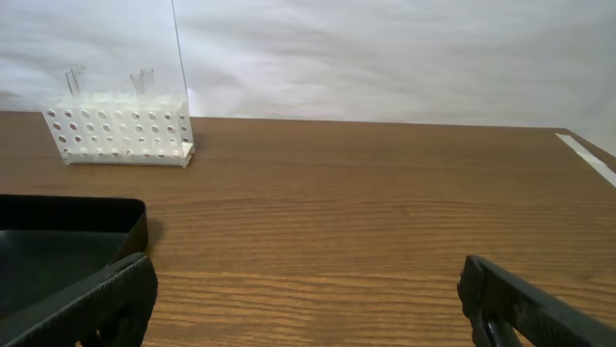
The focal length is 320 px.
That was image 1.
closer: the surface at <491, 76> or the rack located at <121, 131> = rack located at <121, 131>
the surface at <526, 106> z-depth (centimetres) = 62.1
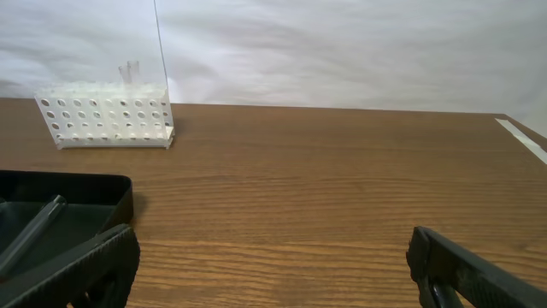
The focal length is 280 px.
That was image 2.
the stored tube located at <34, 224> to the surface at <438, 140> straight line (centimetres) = 61.9
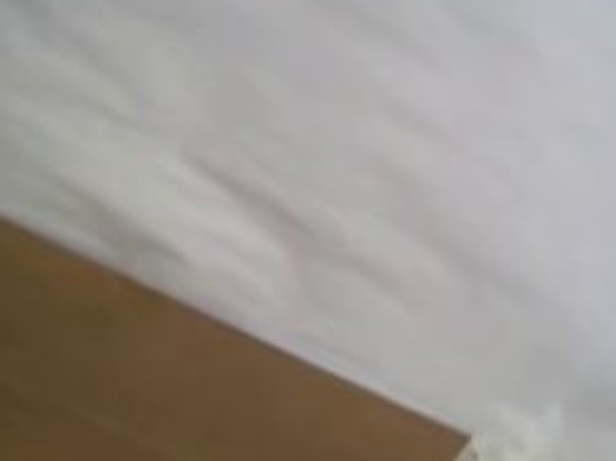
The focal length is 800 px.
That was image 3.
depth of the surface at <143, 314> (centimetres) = 59.3
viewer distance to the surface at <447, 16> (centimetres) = 54.6
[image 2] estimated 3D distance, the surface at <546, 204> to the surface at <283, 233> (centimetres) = 36.4
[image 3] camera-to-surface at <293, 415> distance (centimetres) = 57.3
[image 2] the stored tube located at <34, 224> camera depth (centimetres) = 30.7
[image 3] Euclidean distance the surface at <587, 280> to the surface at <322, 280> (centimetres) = 20.5
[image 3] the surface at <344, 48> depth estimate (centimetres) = 55.6
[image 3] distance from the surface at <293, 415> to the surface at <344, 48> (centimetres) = 26.4
